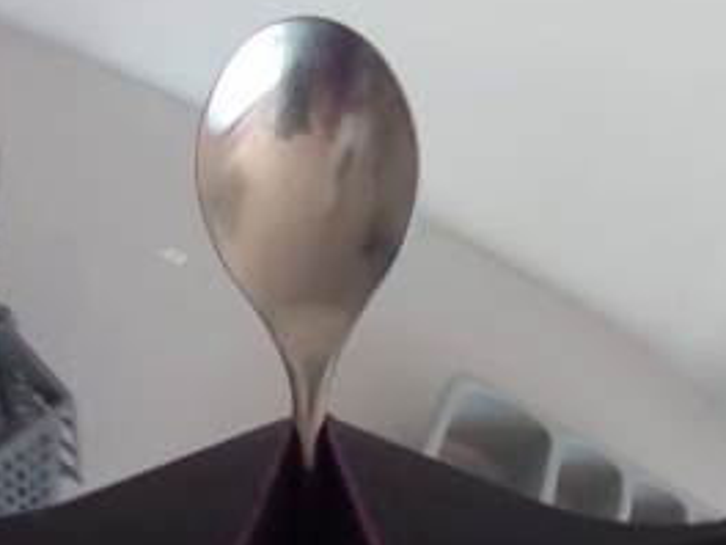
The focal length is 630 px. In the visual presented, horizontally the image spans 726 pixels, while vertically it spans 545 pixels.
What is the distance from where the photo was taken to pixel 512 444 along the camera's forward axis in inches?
16.94

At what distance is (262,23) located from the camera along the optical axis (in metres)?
0.681

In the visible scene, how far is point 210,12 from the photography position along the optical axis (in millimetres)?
692

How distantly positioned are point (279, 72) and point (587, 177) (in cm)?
61.5

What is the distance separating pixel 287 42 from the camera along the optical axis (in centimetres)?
10.4

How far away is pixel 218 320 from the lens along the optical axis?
471 mm

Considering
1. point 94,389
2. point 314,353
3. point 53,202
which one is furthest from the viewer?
point 53,202

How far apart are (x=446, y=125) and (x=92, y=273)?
0.411 metres

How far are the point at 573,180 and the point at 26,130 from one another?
0.590m

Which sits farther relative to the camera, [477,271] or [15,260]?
[477,271]

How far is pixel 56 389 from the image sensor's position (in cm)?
22.7

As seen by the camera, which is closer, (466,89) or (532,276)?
(466,89)

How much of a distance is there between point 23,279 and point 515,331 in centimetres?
45.3

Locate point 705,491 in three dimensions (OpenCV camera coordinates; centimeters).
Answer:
(33.8, 21.2, 52.1)

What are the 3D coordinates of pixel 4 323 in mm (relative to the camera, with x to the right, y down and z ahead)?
(-155, 23, 240)

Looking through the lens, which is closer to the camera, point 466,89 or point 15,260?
point 15,260

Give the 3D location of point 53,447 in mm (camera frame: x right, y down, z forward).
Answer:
(-130, 75, 234)

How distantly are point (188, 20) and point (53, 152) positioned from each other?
258 millimetres

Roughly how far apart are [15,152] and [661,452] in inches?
27.32

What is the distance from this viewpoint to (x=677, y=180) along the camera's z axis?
0.622 m

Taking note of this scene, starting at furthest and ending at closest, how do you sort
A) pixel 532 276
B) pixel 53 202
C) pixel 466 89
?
pixel 532 276, pixel 466 89, pixel 53 202

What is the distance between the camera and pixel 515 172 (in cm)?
67.8

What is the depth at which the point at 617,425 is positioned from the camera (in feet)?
1.819
